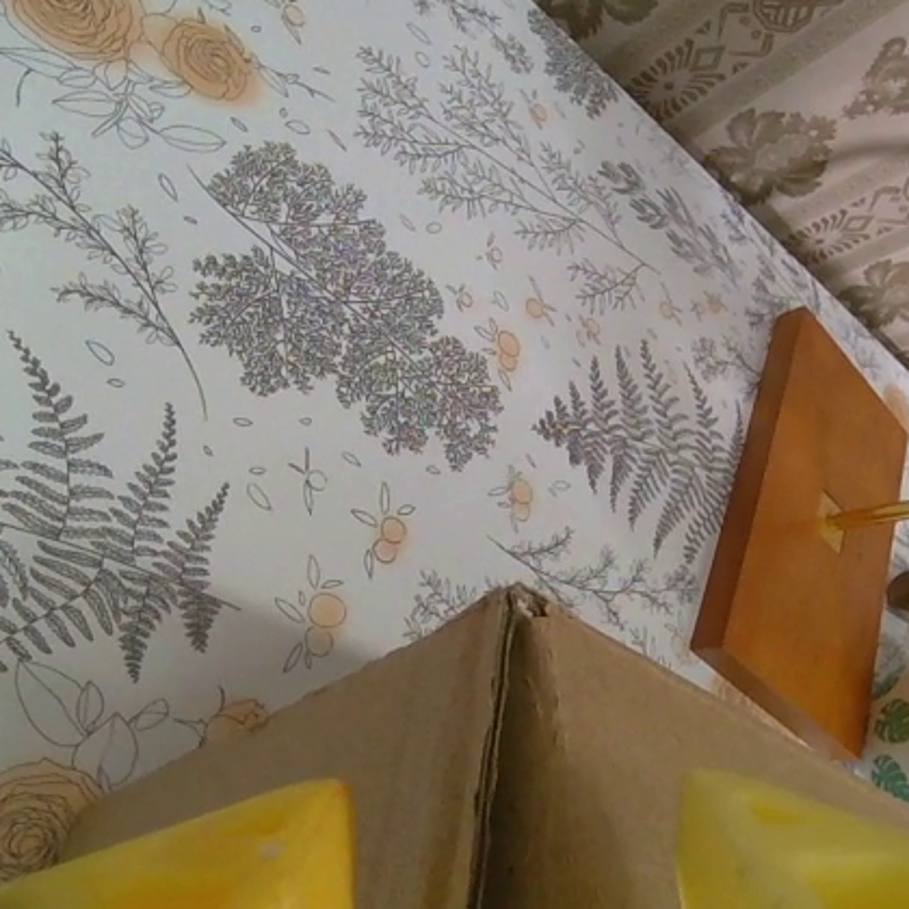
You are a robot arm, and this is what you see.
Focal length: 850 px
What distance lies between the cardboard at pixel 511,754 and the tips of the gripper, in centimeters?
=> About 1.5 cm.
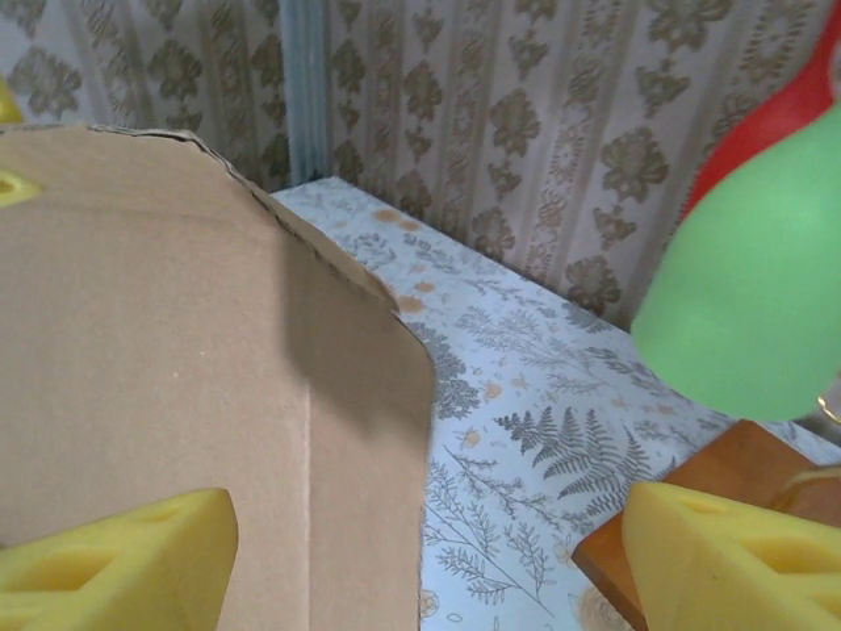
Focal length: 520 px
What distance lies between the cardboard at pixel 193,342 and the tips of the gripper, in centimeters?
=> About 11.7 cm.
